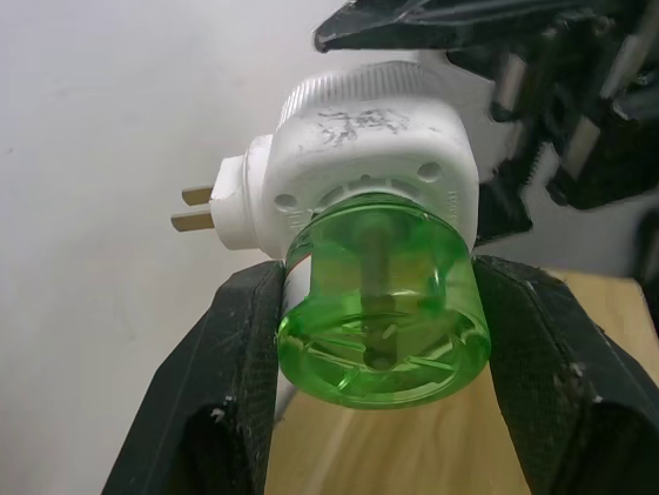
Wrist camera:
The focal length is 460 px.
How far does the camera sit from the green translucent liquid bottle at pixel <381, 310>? It's roughly 3 in from the lens.
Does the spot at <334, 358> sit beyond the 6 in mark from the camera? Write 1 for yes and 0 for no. 0
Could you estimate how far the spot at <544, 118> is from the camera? It's about 5 in away.
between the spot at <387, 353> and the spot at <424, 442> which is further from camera Looks like the spot at <424, 442>.
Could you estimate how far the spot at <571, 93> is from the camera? The camera is 5 in from the spot at <571, 93>.
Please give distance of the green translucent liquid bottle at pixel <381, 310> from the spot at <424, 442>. Best guess: 11 in.
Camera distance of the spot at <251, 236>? Around 5 in.
